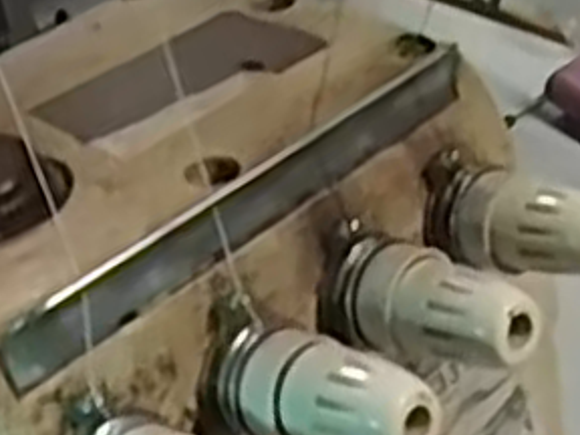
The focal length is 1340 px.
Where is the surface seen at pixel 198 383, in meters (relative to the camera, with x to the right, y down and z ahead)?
(-0.018, 0.033, 0.266)

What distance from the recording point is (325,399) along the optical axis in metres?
0.246

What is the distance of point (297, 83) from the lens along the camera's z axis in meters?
0.303

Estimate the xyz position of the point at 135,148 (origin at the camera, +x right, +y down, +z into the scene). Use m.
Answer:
(-0.033, -0.015, 0.290)

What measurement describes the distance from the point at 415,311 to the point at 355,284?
1.9 centimetres

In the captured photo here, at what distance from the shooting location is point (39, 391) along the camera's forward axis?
24.5 cm

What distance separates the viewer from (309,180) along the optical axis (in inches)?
11.16

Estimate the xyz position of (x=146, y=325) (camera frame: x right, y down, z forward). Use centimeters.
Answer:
(-2.8, 2.1, 25.9)

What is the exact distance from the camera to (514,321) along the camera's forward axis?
26.0 centimetres

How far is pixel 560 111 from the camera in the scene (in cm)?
61.5

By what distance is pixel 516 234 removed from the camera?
288 mm

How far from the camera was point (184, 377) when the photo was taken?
26.4cm

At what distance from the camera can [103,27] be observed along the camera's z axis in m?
0.353
